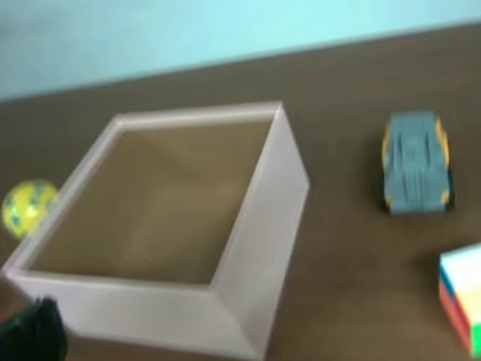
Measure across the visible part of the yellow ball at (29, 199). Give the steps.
Real span ≈ 6.3 cm
Edge pixels: (8, 230), (43, 181)
Span in the image = √((43 - 8)² + (230 - 181)²) = 60 px
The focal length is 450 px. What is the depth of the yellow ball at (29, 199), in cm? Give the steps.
Depth = focal length × real span / span in the image = 450 × 6.3 / 60 = 47.2 cm
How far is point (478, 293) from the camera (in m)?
0.284
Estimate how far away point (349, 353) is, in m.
0.331
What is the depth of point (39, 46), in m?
0.772
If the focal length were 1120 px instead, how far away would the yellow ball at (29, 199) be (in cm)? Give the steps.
Depth = focal length × real span / span in the image = 1120 × 6.3 / 60 = 117.6 cm
